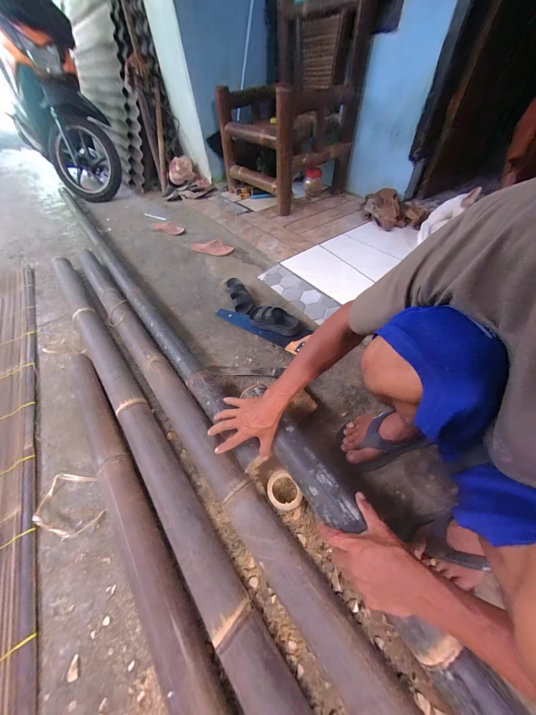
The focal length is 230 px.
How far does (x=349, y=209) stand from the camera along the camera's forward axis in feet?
4.235

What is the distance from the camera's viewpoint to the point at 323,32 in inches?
37.66

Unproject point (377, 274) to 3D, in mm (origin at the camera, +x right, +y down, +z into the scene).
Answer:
(430, -327, 895)

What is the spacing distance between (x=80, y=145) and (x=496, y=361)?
2379 millimetres

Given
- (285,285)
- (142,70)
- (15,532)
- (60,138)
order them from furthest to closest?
1. (60,138)
2. (142,70)
3. (285,285)
4. (15,532)

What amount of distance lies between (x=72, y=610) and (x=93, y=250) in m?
1.366

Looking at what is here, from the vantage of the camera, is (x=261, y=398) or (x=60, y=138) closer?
(x=261, y=398)

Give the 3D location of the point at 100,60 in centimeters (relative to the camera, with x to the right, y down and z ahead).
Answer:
(-116.4, -207.0, 158.3)

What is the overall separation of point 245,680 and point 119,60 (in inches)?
102.30

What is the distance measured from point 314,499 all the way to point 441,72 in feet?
5.038

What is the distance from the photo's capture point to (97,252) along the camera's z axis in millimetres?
1145

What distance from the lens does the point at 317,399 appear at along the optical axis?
674mm

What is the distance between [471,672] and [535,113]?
1771 mm

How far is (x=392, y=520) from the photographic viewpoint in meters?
0.484

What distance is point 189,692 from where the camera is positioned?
1.056 feet

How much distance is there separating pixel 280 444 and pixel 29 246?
176.4cm

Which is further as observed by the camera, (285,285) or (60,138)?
(60,138)

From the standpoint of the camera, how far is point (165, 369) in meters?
0.669

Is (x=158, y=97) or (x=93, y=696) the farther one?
(x=158, y=97)

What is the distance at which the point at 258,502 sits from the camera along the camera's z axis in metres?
0.473

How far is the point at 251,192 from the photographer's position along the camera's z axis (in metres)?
1.493

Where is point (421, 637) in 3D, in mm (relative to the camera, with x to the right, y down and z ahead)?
(210, 382, 310)

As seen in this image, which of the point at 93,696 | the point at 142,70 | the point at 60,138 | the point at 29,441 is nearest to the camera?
the point at 93,696
